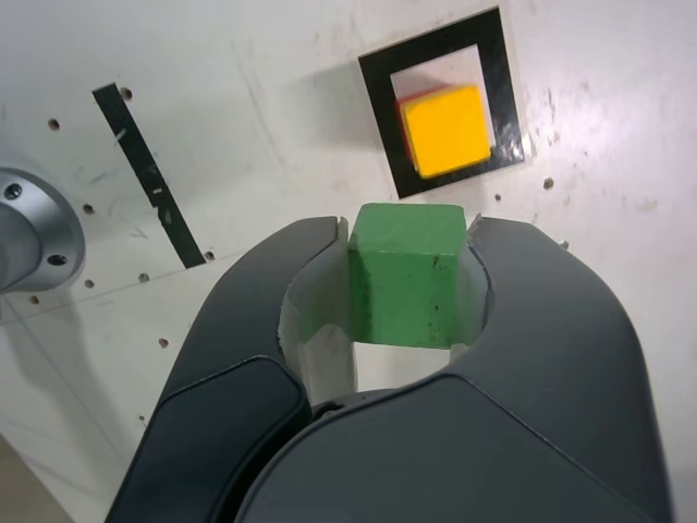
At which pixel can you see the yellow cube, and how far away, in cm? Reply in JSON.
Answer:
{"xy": [447, 131], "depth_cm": 25.2}

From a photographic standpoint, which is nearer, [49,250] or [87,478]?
[49,250]

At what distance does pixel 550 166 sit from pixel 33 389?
52.1 centimetres

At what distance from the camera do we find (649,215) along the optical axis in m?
0.329

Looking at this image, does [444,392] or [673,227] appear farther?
[673,227]

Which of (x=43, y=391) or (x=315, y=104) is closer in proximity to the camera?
(x=315, y=104)

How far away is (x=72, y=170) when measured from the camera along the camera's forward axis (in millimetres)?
333

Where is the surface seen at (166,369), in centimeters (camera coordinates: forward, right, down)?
(40.8, -17.3, 10.4)

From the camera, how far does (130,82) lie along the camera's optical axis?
306mm

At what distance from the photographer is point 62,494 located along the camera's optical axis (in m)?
0.484

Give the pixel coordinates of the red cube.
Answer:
[402,109]

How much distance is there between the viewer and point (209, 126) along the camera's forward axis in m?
0.316

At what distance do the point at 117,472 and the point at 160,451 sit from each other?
507 mm

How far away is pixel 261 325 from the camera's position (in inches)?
3.16

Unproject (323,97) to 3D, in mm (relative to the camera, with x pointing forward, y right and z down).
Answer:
(305, -15, -118)

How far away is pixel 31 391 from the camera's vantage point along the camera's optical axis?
1.395 ft

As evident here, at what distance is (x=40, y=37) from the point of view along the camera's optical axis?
0.973 feet

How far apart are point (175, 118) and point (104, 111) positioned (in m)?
0.055

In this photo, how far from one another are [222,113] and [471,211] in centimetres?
20.3
